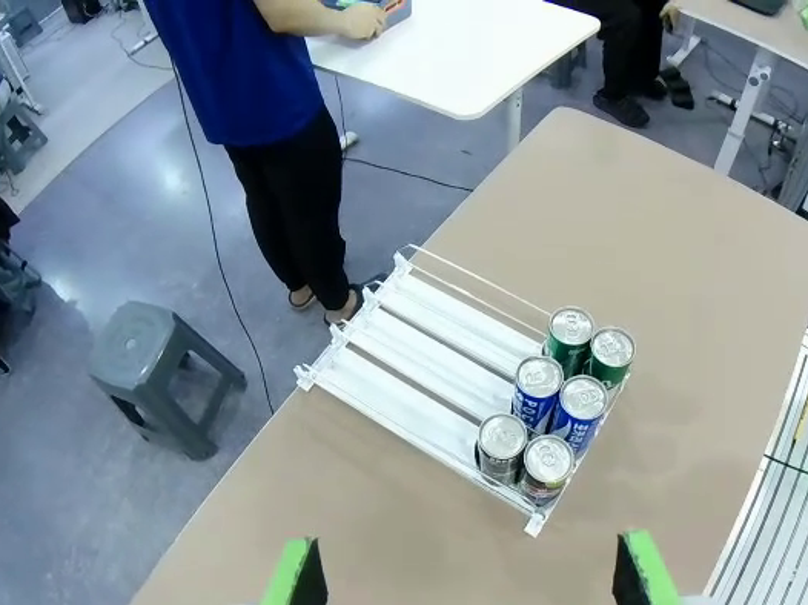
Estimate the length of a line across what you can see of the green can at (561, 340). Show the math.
Physical span: about 4.8 cm
Edges: (547, 337), (588, 347)
Span in the image = sqrt((588 - 547)^2 + (347 - 337)^2) = 42 px
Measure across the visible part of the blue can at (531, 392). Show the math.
Physical span: about 4.5 cm
Edges: (517, 388), (557, 400)
Span in the image = sqrt((557 - 517)^2 + (400 - 388)^2) = 42 px
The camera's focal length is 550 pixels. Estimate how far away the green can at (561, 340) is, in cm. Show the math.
Distance = focal length * physical span / span in the image = 550 * 4.8 / 42 = 62.9 cm
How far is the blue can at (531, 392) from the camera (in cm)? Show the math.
Distance = focal length * physical span / span in the image = 550 * 4.5 / 42 = 58.9 cm
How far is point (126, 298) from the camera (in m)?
1.925
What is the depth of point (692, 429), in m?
0.705
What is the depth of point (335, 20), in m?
0.959
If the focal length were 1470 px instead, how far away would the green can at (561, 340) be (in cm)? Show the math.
Distance = focal length * physical span / span in the image = 1470 * 4.8 / 42 = 168.0 cm
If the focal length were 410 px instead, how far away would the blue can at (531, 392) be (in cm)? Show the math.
Distance = focal length * physical span / span in the image = 410 * 4.5 / 42 = 43.9 cm
